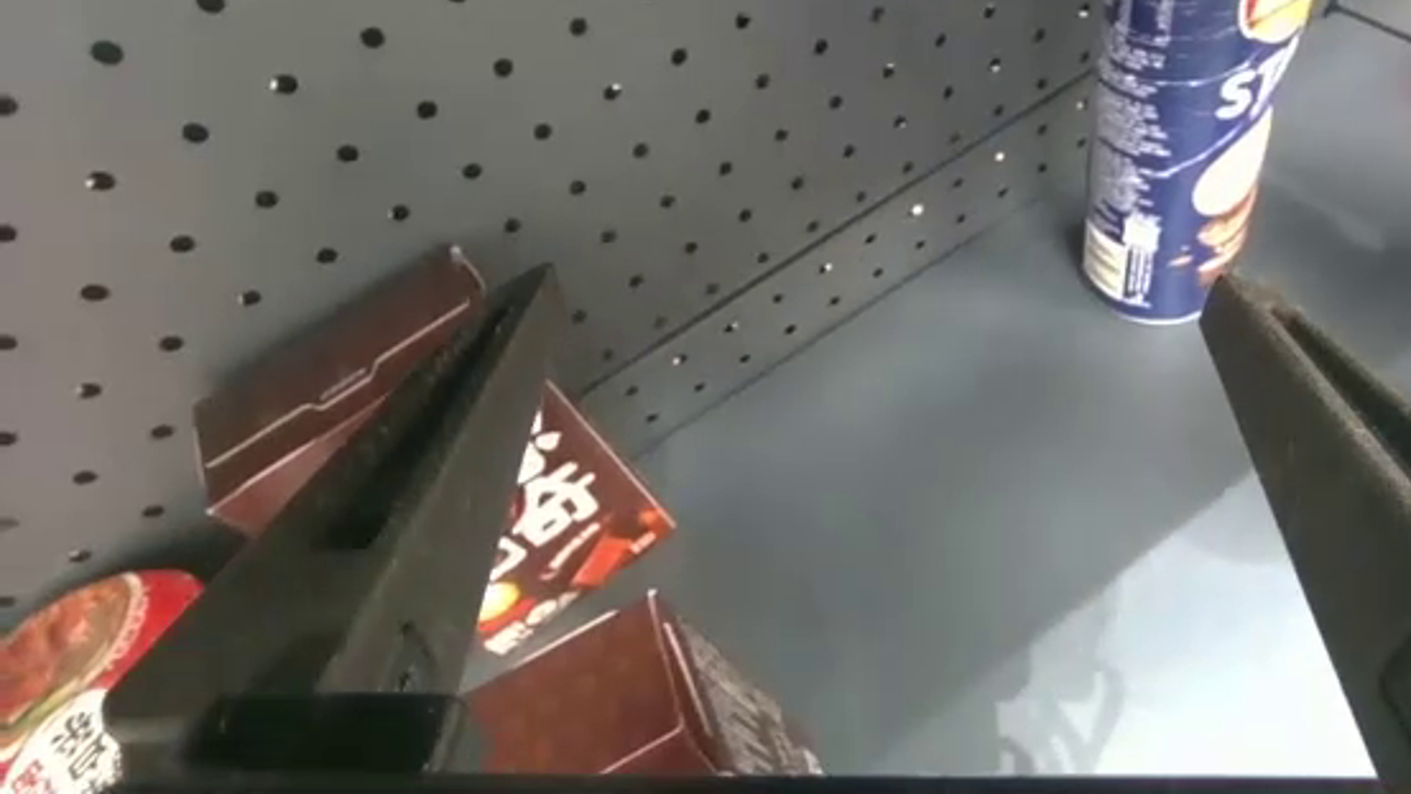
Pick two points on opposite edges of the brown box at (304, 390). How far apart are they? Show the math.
Real size ≈ 9.3 cm
Edge pixels: (206, 490), (445, 248)
Size in the image = √((445 − 206)² + (490 − 248)²) = 340 px
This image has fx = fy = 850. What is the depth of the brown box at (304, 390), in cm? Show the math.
Distance from the camera = focal length × real size ÷ size in the image = 850 × 9.3 ÷ 340 = 23.3 cm
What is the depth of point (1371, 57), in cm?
44.9
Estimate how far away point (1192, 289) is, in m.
0.34
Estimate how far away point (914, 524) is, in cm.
32.8
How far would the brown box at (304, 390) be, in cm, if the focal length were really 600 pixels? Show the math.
Distance from the camera = focal length × real size ÷ size in the image = 600 × 9.3 ÷ 340 = 16.4 cm
